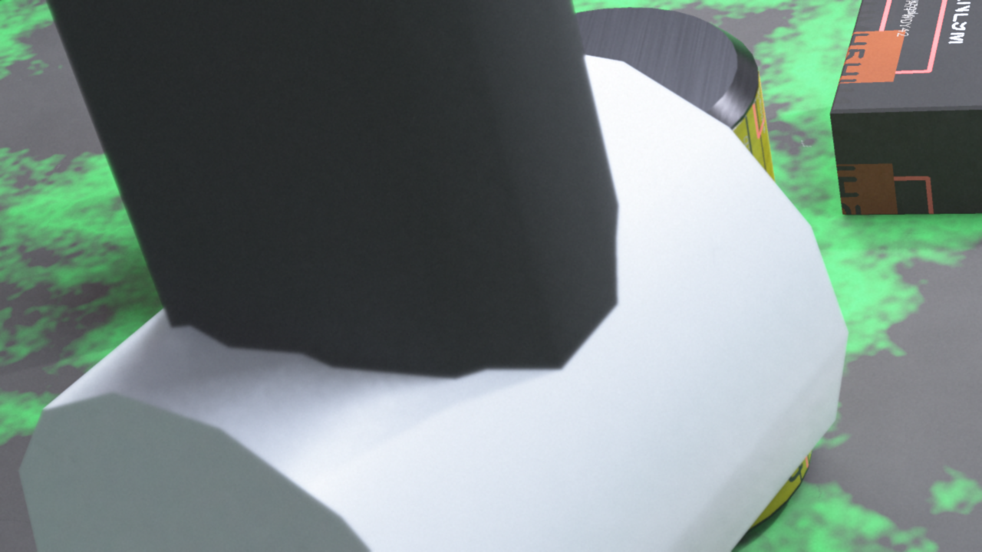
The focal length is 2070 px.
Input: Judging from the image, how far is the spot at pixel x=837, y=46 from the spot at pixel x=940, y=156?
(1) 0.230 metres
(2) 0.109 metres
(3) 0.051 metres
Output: 2
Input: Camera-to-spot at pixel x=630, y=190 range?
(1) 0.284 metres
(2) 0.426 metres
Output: 1
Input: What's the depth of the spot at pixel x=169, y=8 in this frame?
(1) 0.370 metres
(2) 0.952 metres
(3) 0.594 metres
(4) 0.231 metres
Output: 4
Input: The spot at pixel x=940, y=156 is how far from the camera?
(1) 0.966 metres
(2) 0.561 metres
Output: 2
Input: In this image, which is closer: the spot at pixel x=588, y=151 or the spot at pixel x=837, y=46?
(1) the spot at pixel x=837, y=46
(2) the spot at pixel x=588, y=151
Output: 2
